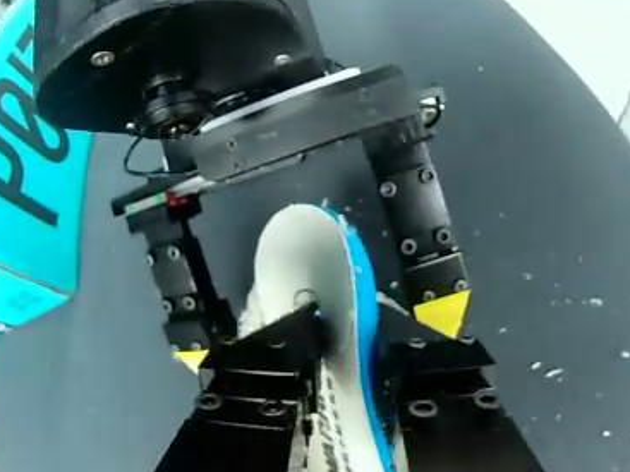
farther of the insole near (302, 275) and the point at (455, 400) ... insole near (302, 275)
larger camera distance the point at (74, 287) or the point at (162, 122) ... point at (74, 287)
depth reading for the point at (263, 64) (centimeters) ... 8.6
